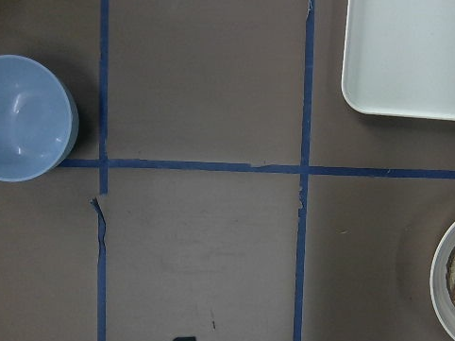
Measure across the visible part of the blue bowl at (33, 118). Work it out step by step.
Physical size ≈ 12.7 cm
Edges: (33, 60), (33, 178)
Apparent size = 178 - 60 = 118 px
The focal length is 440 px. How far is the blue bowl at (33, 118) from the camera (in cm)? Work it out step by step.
Depth = focal length × physical size / apparent size = 440 × 12.7 / 118 = 47.4 cm
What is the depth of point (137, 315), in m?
0.54
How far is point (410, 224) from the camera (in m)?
0.53
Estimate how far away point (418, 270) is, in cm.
53.2
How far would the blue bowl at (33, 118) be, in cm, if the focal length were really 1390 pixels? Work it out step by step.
Depth = focal length × physical size / apparent size = 1390 × 12.7 / 118 = 149.6 cm
